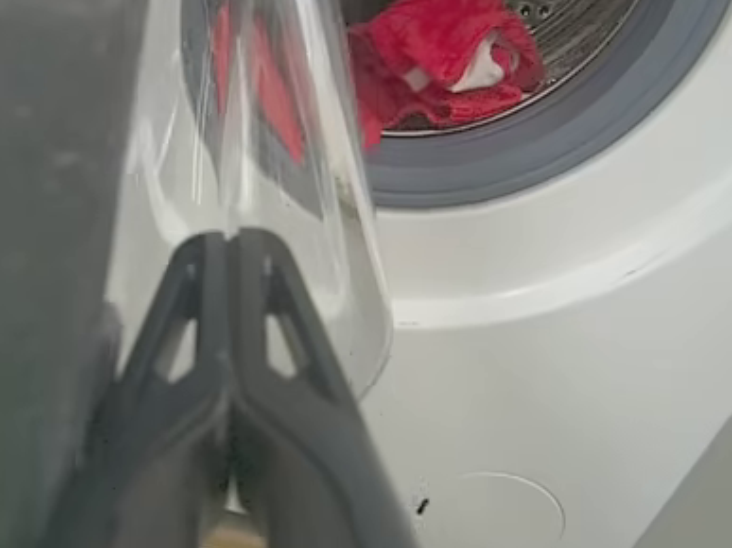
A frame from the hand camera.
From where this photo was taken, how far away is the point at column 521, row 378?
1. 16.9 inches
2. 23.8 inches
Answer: 2
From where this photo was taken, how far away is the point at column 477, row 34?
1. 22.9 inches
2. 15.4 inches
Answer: 1
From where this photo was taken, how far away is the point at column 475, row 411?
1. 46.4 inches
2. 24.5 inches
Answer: 2
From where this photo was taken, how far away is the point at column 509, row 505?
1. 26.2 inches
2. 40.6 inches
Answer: 1
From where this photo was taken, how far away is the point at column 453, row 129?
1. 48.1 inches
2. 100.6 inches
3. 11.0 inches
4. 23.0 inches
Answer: 4
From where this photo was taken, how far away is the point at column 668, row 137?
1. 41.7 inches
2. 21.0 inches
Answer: 2
